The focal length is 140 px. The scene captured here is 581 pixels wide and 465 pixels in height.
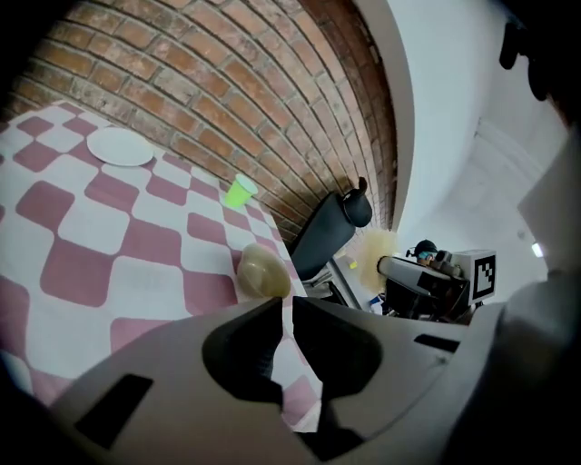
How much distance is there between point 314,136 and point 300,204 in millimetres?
325

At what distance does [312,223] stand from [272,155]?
29.6 centimetres

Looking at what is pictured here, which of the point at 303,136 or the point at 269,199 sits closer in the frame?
the point at 303,136

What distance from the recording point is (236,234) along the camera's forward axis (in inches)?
12.69

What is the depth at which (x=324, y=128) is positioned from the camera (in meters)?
0.42

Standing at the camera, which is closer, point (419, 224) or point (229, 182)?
point (229, 182)

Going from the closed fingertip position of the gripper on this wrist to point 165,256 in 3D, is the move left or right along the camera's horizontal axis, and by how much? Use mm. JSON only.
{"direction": "left", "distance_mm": 192}

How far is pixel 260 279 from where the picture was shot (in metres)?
0.28

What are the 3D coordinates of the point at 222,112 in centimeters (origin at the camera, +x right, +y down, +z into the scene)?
(-18.4, -32.2, 27.1)

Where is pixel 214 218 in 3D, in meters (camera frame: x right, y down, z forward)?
(-0.181, -0.035, 0.294)

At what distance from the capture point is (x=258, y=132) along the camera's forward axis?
353 mm

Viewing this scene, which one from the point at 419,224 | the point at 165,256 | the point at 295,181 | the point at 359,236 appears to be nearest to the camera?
the point at 165,256

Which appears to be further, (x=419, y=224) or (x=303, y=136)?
(x=419, y=224)

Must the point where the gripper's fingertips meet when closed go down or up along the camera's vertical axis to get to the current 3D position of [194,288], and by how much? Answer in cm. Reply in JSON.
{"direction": "down", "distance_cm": 2.6}

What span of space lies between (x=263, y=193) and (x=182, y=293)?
46.3 centimetres

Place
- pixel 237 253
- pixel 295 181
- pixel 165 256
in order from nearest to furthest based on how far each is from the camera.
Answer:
pixel 165 256 → pixel 237 253 → pixel 295 181

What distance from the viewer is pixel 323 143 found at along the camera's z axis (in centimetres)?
46.5

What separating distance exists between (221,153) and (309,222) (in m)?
0.40

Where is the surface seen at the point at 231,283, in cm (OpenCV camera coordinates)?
(-10.8, 9.0, 22.5)

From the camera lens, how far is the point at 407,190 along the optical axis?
74.8 cm

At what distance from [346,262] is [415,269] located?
50.98 inches

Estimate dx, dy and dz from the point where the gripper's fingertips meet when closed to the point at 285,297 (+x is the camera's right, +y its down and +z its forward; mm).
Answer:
(-21, 67, 135)

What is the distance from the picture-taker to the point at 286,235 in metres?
0.84

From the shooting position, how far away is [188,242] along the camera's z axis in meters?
0.20

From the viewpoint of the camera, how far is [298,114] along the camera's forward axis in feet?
1.16

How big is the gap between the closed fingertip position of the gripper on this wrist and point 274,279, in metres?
0.18

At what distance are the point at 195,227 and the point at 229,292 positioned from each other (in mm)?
140
